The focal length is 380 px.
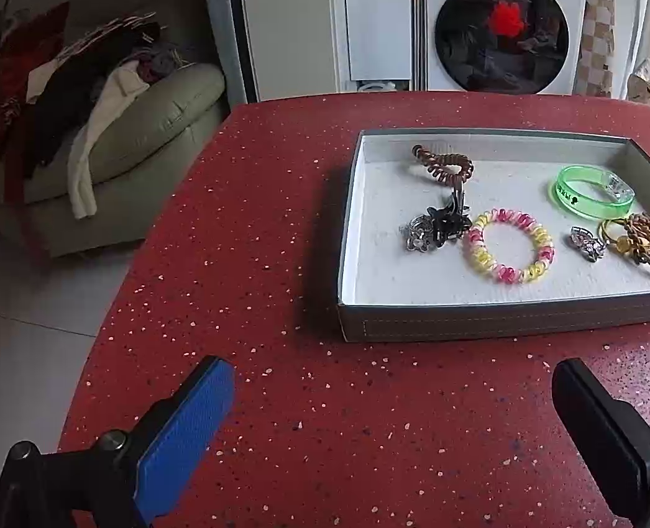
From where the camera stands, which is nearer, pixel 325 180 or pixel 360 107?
pixel 325 180

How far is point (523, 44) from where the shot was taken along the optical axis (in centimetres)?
104.6

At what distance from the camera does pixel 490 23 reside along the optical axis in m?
1.026

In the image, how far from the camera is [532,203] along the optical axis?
0.285 metres

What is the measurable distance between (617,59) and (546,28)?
0.411 metres

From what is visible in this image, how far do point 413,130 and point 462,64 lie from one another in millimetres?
1081

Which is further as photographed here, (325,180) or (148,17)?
(148,17)

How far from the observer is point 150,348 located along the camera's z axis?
24.6 cm

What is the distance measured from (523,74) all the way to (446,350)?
1335 millimetres

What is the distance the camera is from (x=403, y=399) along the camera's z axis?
19.4cm

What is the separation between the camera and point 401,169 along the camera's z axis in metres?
0.346

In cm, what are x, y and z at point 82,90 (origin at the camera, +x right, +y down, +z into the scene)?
(-73.3, -48.1, 87.3)

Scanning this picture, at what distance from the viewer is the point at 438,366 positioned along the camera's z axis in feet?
0.670

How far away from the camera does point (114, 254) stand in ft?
4.054

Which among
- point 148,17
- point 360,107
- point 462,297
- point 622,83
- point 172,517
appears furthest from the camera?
point 622,83

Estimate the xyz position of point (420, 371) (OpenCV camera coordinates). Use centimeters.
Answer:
(5.2, 6.1, 20.4)

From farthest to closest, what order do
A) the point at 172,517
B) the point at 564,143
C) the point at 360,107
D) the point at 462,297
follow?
the point at 360,107 > the point at 564,143 > the point at 462,297 > the point at 172,517

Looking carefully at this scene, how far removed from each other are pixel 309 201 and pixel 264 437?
0.208 meters

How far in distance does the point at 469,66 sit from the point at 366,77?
38.5 cm

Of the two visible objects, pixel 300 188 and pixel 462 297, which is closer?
pixel 462 297

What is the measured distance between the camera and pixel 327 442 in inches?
7.24

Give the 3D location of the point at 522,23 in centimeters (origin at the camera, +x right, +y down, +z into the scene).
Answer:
(64.2, -83.1, 99.5)

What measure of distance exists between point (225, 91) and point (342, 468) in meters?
1.223
